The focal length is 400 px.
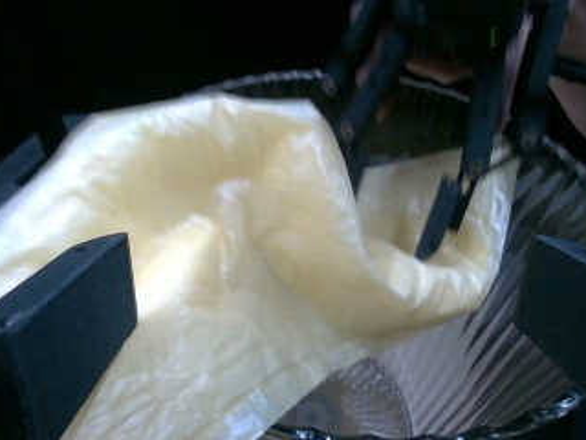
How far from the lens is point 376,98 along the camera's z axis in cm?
18.0

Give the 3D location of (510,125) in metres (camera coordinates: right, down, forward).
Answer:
(0.093, -0.040, 0.170)

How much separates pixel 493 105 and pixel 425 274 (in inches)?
2.90

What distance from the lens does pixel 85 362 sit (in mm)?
71

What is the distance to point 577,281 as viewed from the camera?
6.8 centimetres

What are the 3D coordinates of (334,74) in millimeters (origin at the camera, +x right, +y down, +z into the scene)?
(20, -70, 192)

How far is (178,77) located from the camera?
1365 millimetres

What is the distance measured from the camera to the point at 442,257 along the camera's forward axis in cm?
17.7

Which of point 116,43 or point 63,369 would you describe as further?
point 116,43

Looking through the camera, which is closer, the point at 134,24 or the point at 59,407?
the point at 59,407

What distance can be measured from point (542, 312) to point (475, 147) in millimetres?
105

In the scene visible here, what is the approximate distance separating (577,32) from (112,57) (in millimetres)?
1445

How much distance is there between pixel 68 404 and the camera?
0.067 m

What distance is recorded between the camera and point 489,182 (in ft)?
0.575

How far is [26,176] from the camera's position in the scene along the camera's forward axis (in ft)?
5.538

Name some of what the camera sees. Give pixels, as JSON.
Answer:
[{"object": "bag", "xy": [249, 239]}, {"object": "bin", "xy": [559, 211]}]

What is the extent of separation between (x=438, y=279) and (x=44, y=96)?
172.2 centimetres
